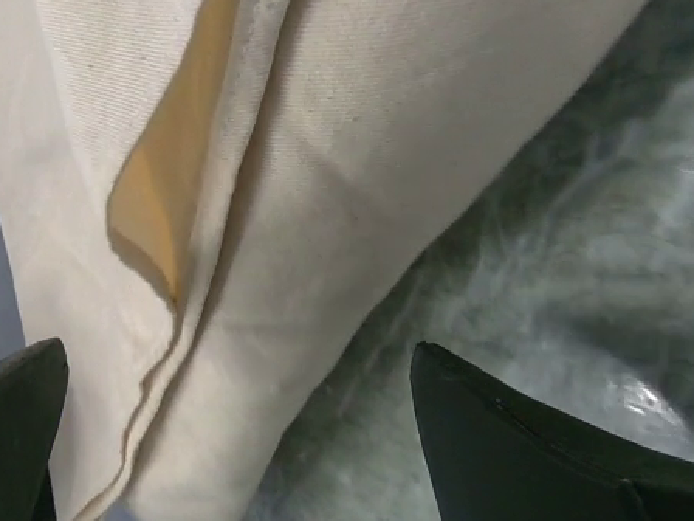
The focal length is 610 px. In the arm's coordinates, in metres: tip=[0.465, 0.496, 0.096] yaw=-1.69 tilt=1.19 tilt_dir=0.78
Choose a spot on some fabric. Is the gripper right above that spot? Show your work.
Fabric: pixel (220, 177)
Where the gripper would land: (265, 352)
Error right in the image ≈ 0.019 m (as if seen from straight overhead; perspective puts the point's pixel left of the landing spot)
Error up in the image ≈ 0.046 m
Image right, in the arm's axes = (cos(yaw), sin(yaw)) = (cos(-1.69), sin(-1.69)) = (-0.119, -0.993)
Image up, in the arm's axes = (-sin(yaw), cos(yaw)) = (0.993, -0.119)
Move = error right * image right + error up * image up = 0.019 * (-0.119, -0.993) + 0.046 * (0.993, -0.119) = (0.043, -0.024) m
Goal = tip + move = (0.465, 0.496) + (0.043, -0.024) = (0.508, 0.472) m
Length of the move = sqrt(0.043^2 + (-0.024)^2) = 0.049 m
Lined up (within 0.02 m)? 0.049 >= 0.02, so no
